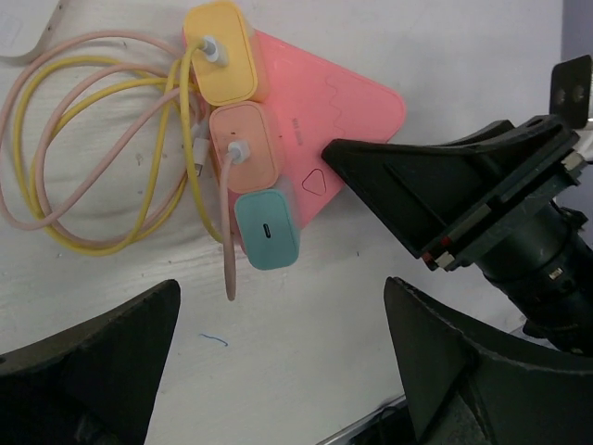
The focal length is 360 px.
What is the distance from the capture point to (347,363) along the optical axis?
0.323m

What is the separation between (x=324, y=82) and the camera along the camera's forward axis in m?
0.198

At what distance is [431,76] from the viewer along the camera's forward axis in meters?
0.317

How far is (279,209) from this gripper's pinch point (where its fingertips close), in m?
0.041

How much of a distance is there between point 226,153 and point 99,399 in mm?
109

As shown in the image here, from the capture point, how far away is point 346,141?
8.00 inches

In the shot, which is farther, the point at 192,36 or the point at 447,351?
the point at 192,36

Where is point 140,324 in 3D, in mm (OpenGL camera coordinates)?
(-50, -30, -111)

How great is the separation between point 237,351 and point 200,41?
0.689ft

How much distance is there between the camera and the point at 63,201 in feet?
0.666

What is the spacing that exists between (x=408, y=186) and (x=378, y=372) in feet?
0.706

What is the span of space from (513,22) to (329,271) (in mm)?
312

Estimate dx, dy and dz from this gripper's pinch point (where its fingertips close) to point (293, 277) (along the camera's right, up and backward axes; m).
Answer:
(0.001, -0.016, -0.134)

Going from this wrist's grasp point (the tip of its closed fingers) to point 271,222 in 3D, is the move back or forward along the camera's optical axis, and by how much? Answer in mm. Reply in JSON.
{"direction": "forward", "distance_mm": 28}

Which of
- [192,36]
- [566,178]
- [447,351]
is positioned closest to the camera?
[447,351]

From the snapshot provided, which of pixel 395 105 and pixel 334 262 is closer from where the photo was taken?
pixel 395 105

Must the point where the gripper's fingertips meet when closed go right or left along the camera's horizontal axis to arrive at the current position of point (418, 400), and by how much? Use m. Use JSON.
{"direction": "right", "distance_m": 0.044}

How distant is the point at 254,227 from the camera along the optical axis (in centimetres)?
17.7

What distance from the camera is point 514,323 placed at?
438 millimetres

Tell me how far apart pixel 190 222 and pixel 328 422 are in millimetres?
220

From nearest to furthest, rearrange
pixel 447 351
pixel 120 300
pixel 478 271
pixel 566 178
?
pixel 447 351 < pixel 566 178 < pixel 120 300 < pixel 478 271

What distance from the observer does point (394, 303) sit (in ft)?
0.437

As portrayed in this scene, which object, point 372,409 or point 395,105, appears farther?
point 372,409

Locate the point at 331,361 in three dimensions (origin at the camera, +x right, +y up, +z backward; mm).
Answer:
(25, -118, -313)

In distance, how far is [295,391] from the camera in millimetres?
300

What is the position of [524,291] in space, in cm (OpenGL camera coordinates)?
(13.2, -3.9, -21.2)

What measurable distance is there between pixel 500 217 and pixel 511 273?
1.68 inches
